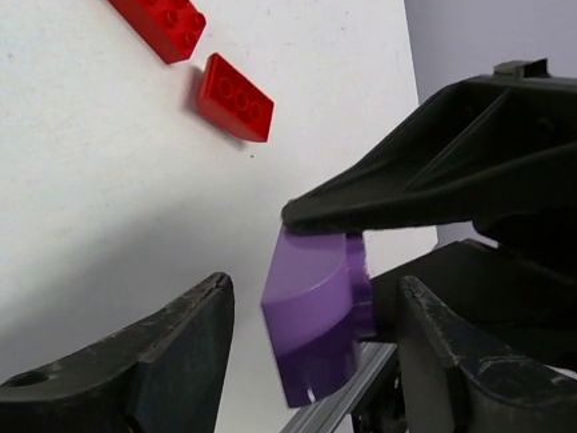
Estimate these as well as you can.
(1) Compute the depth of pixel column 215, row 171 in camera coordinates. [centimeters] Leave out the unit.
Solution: 35.7
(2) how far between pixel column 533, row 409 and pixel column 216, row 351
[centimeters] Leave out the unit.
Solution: 9.5
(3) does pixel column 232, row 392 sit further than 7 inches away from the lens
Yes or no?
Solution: yes
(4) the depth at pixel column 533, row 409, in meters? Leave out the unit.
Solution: 0.044
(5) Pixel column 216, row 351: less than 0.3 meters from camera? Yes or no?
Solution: yes
